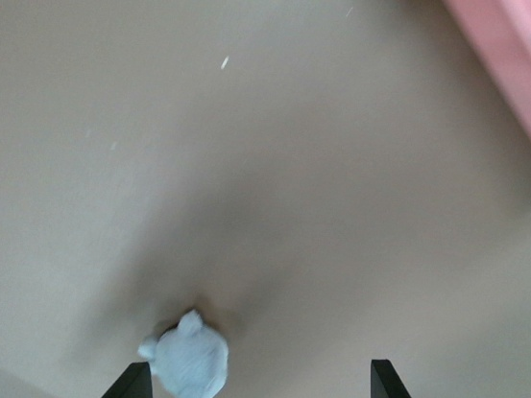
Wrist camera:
how far the pink bin at column 517, row 79 from gripper fingers
Measure in cm. Roughly is fine. Answer: Distance from the fingertips to the pink bin at column 517, row 79: 30 centimetres.
